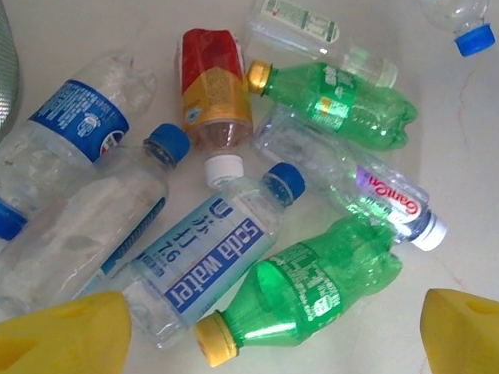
To get to the orange-brown bottle at [218, 115] in this view, which way must the green bottle at [293, 292] slide, left or right? left
In the photo, compared with the green bottle at [293, 292], is the orange-brown bottle at [218, 115] down or up? up
